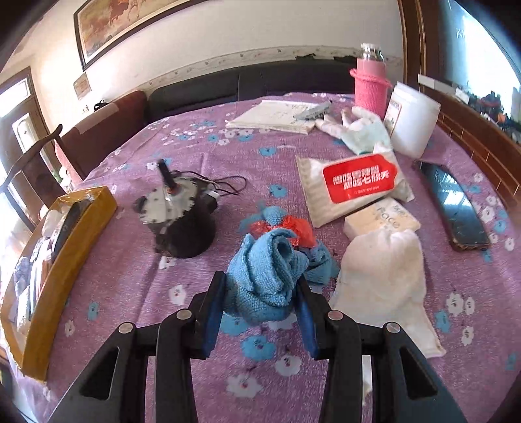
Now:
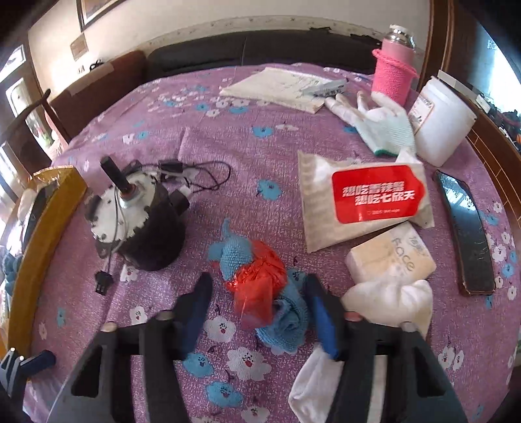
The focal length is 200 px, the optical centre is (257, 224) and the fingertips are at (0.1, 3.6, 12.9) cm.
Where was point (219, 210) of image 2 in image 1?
[242, 208]
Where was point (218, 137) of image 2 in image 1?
[231, 159]
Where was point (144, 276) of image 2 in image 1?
[182, 262]
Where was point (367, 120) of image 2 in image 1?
[350, 131]
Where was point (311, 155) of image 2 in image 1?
[306, 159]
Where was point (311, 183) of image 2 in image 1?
[309, 179]
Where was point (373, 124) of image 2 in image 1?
[355, 133]
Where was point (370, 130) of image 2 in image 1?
[353, 139]
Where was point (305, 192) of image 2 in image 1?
[305, 186]
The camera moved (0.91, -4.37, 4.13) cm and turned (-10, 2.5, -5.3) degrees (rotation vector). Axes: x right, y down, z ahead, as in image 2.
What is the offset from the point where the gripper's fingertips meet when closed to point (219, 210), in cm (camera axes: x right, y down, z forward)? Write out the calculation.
Match in image 1: (242, 208)
Lens distortion: small
With the camera's turn undone = (242, 208) rotated by (10, -2.5, 5.3) degrees = (236, 170)
Shift in y = 170 - 210 = -40 px
Pixels from centre = 170 - 224 = -54 px
Depth = (focal length * move down - pixels from centre * move ahead) / shift = (200 * (-4.37) - (-54) * 4.13) / (-40) = (-874 - (-223.02)) / (-40) = -650.98 / (-40) = 16.3 cm
Right of the camera = (x - centre x) * depth / focal length = (219 - 257) * 16.3 / 200 = -3.1 cm
Down from the camera = (y - centre y) * depth / focal length = (210 - 224) * 16.3 / 200 = -1.1 cm
Offset = (right, down, depth) - fingertips = (-3.1, -1.1, 16.3) - (0.1, 3.6, 12.9) = (-3.2, -4.7, 3.4) cm
Between the fingers? no
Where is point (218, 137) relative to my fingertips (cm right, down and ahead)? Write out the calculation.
Match in image 1: (231, 159)
Lens distortion: too large to triangulate
Estimated depth ≈ 22.3 cm
Right of the camera ≈ -4.8 cm
Down from the camera ≈ -10.6 cm
Offset = (right, down, depth) - fingertips = (-4.8, -10.6, 22.3) - (0.1, 3.6, 12.9) = (-4.9, -14.2, 9.4) cm
Between the fingers? no
